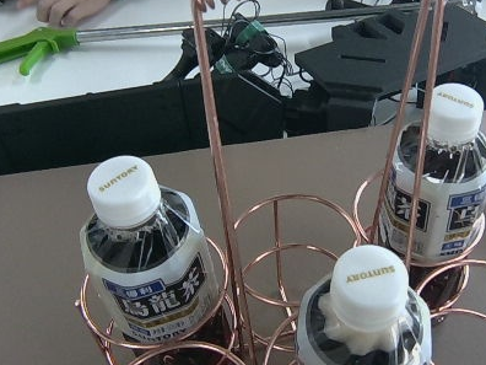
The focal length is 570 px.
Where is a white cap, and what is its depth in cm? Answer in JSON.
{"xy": [125, 196], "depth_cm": 27.4}
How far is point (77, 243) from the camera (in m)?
0.472
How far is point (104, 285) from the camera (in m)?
0.297
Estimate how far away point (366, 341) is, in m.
0.257
